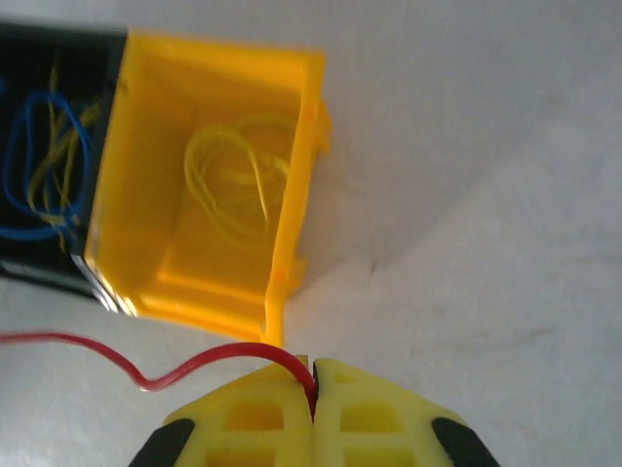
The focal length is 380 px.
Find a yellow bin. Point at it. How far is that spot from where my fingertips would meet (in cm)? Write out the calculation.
Where the fingertips would meet: at (312, 378), depth ≈ 9.3 cm
Yellow bin: at (219, 126), depth ≈ 28.5 cm
Ahead = object depth - fingertip depth = 28.5 - 9.3 = 19.2 cm
Right of the fingertips ≈ -6.7 cm
Down from the fingertips ≈ -11.6 cm
Distance = sqrt(ahead^2 + right^2 + down^2) = sqrt(19.2^2 + (-6.7)^2 + (-11.6)^2) = 23.4 cm
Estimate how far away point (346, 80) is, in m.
0.281
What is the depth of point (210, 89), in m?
0.249
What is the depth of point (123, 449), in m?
0.305
